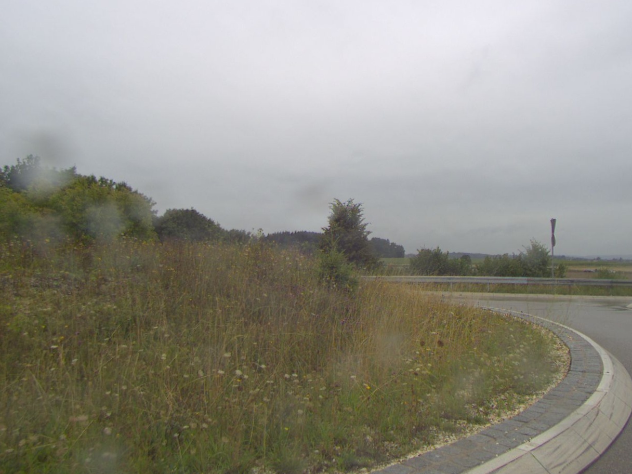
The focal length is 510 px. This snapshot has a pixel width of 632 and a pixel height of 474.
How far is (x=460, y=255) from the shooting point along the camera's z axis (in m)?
35.0

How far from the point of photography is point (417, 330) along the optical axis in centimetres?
813

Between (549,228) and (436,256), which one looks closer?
(549,228)

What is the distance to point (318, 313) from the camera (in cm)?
762

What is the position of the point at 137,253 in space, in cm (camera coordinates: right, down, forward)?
(-301, 26, 853)

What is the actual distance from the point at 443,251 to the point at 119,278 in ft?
94.6

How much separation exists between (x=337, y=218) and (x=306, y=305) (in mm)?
29378

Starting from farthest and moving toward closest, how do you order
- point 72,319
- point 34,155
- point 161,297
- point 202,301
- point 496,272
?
point 34,155, point 496,272, point 202,301, point 161,297, point 72,319

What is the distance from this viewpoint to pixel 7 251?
7.39 meters

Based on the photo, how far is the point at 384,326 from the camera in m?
7.20

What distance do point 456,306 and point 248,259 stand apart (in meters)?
4.81

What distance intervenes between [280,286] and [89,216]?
17.2ft

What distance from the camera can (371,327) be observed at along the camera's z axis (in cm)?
725

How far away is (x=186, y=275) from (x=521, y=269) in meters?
27.3

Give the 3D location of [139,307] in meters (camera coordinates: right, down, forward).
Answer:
(-2.15, 0.83, 6.14)

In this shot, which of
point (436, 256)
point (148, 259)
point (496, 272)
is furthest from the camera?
point (436, 256)

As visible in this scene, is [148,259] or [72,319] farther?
[148,259]

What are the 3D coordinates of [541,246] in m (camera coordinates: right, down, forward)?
(13.43, 0.56, 31.07)

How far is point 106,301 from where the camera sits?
6083mm

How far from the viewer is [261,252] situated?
10845 mm

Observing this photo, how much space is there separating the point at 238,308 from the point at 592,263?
1139 inches

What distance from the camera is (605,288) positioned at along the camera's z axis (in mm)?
26345

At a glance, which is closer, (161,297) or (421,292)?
(161,297)
